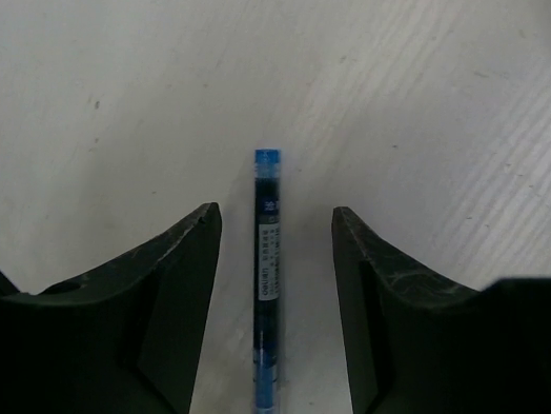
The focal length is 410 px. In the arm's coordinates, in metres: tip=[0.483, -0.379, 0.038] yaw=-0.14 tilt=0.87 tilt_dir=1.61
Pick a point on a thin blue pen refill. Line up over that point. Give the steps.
Thin blue pen refill: pixel (267, 260)
Spot straight below the gripper: (280, 211)
Error right in the image ~ -0.004 m
Error up in the image ~ -0.019 m
Image right, in the arm's axes = (cos(yaw), sin(yaw)) = (cos(-0.14), sin(-0.14)) = (0.990, -0.140)
Image up, in the arm's axes = (-sin(yaw), cos(yaw)) = (0.140, 0.990)
Move = error right * image right + error up * image up = -0.004 * (0.990, -0.140) + (-0.019) * (0.140, 0.990) = (-0.007, -0.018) m
Target = tip + move = (0.483, -0.379) + (-0.007, -0.018) = (0.476, -0.397) m
Distance to move = sqrt((-0.007)**2 + (-0.018)**2) = 0.019 m
Lined up to begin with (within 0.02 m)? 0.019 < 0.02, so yes
